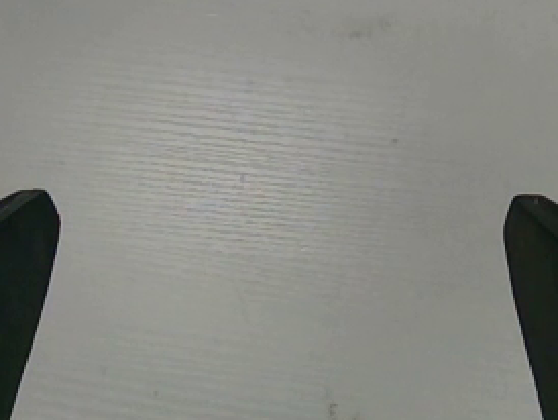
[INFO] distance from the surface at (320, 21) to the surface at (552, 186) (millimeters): 138
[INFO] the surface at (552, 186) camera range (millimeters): 371
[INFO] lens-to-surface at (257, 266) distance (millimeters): 360
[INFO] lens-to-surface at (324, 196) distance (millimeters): 369
